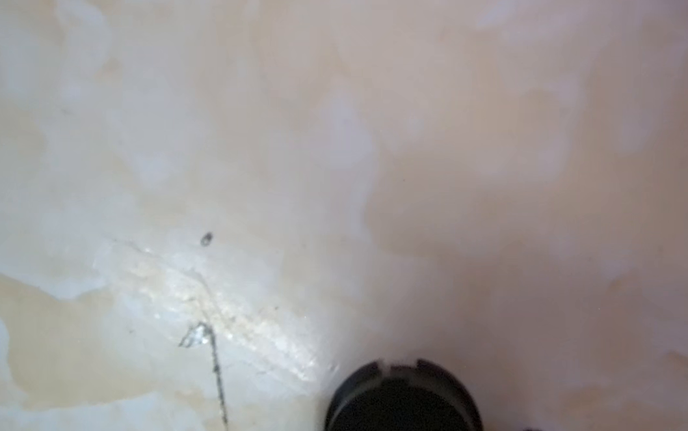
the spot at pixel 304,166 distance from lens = 9.6 cm
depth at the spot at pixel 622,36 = 7.9 cm
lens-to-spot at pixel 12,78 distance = 10.6 cm
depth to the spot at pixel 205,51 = 9.7 cm
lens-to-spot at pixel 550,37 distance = 8.2 cm
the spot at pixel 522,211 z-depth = 8.7 cm
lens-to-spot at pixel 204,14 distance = 9.6 cm
